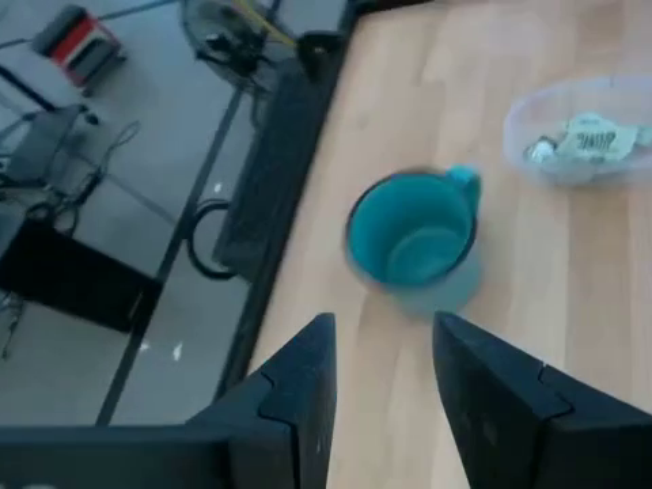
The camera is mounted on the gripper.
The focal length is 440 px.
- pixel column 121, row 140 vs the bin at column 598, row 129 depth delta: 2.04 m
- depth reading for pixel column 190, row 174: 2.05 m
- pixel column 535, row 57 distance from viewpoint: 0.51 m
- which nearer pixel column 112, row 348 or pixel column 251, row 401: Pixel column 251, row 401
